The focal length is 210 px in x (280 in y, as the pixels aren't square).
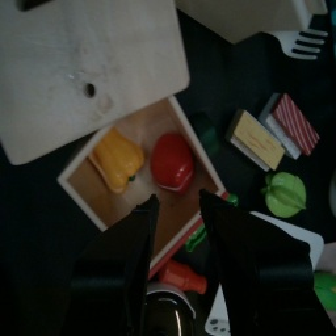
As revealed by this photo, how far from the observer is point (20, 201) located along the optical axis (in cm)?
26.5

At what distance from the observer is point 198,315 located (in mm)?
345

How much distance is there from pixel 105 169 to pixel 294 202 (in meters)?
0.256

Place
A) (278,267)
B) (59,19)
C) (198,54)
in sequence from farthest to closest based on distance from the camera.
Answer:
(198,54) → (59,19) → (278,267)

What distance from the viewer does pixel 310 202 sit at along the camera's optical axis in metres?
0.325

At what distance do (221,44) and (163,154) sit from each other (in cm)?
13.0

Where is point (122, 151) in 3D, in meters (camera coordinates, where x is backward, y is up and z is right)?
(-0.232, 0.015, -0.052)

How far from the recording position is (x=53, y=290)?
0.974 feet

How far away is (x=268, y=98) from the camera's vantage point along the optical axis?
0.922ft

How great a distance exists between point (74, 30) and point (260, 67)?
230mm

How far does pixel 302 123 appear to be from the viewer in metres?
0.265

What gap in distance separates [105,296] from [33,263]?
280mm

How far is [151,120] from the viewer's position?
0.865 feet

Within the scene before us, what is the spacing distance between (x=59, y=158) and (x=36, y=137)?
0.112 meters

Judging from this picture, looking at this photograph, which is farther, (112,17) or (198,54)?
(198,54)

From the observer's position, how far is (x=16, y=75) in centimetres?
14.6

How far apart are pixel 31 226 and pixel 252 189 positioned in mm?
311

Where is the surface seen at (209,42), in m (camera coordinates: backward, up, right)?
(-0.256, 0.119, 0.051)

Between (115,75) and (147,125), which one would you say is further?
(147,125)

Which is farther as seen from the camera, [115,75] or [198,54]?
[198,54]

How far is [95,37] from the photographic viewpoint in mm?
149

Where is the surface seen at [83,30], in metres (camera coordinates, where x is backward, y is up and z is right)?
(-0.147, 0.075, -0.062)

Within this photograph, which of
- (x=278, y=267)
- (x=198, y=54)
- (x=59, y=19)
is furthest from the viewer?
(x=198, y=54)
